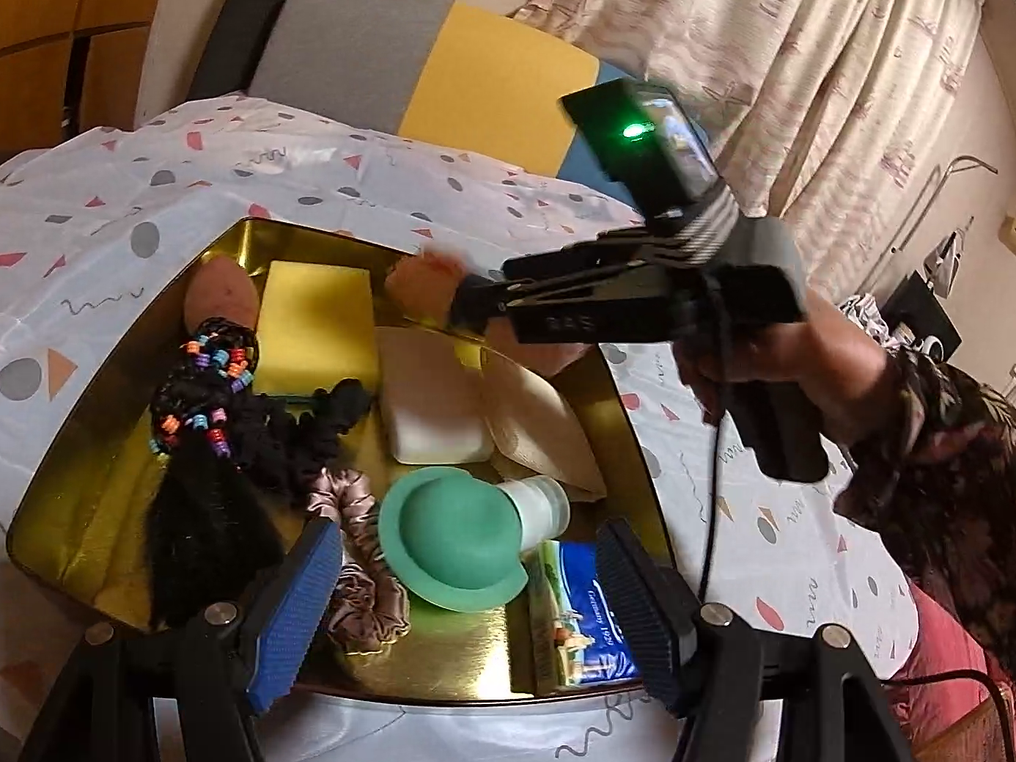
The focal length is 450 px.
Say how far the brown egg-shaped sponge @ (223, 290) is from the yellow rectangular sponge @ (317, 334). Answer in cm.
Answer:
6.0 centimetres
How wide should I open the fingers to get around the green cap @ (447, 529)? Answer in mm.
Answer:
60 millimetres
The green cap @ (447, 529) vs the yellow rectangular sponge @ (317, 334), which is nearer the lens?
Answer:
the green cap
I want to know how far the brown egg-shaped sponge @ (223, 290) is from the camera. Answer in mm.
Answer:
216 millimetres
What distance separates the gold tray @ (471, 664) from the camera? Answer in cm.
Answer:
17.2 centimetres
